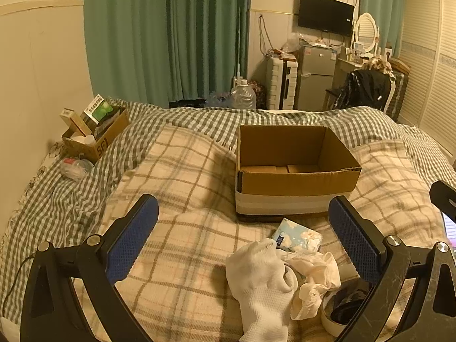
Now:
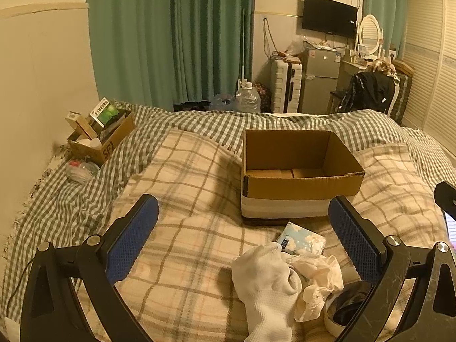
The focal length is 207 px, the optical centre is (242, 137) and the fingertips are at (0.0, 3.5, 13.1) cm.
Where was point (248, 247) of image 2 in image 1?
[242, 244]
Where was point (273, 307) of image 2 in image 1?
[268, 305]
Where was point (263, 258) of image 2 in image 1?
[257, 254]
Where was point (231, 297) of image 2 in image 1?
[225, 295]
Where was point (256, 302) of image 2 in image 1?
[250, 300]
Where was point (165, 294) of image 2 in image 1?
[158, 292]
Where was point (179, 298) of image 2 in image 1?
[171, 296]
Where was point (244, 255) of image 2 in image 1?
[238, 252]
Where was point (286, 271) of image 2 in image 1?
[281, 268]
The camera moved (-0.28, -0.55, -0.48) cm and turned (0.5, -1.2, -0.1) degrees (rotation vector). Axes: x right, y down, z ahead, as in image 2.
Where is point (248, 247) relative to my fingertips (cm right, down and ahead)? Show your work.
In image 1: (242, 244)
Lens distortion: too large to triangulate
Estimated depth ≈ 26.7 cm
Right of the camera ≈ 0.8 cm
Down from the camera ≈ 15.7 cm
Offset = (right, down, depth) − fingertips = (0.8, 15.7, 26.7) − (0.0, 3.5, 13.1) = (0.8, 12.2, 13.6) cm
Between the fingers? no
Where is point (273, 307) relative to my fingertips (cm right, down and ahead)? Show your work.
In image 1: (268, 305)
Lens distortion: too large to triangulate
Estimated depth ≈ 14.7 cm
Right of the camera ≈ 2.9 cm
Down from the camera ≈ 16.2 cm
Offset = (right, down, depth) − fingertips = (2.9, 16.2, 14.7) − (0.0, 3.5, 13.1) = (2.9, 12.7, 1.6) cm
Between the fingers? no
